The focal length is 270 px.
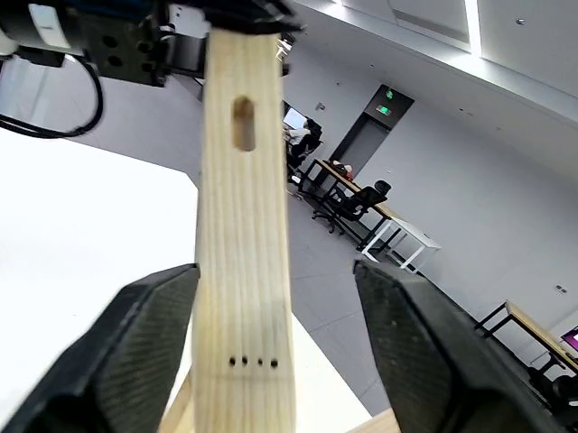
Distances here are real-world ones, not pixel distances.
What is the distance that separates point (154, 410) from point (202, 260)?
0.055 meters

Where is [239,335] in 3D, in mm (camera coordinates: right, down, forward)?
(-17, 36, 104)

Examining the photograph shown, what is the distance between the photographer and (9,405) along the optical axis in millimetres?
252

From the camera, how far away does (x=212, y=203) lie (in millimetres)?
117

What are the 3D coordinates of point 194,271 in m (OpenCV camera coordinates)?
(-0.032, 0.011, 0.097)

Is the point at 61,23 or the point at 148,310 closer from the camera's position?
the point at 148,310

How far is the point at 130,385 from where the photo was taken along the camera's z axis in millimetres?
62

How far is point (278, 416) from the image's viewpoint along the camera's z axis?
0.101 meters

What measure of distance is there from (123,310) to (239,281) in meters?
0.051

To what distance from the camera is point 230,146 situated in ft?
0.399

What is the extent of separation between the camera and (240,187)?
119 millimetres

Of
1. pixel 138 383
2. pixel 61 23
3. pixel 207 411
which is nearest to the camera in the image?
pixel 138 383

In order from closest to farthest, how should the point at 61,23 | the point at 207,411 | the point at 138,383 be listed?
the point at 138,383
the point at 207,411
the point at 61,23

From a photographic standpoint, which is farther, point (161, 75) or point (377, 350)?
point (161, 75)

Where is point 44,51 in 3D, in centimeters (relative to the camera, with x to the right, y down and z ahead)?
(-15.9, -12.6, 17.8)

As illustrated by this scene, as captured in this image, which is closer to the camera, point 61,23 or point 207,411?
point 207,411

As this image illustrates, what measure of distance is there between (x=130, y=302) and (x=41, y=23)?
20.0cm

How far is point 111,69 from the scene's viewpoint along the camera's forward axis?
17.2cm

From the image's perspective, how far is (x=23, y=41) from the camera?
0.543ft

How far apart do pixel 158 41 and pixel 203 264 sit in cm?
14.8

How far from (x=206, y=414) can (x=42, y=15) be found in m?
0.230

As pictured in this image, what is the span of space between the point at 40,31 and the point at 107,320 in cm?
20.5

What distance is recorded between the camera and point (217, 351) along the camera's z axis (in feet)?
0.338
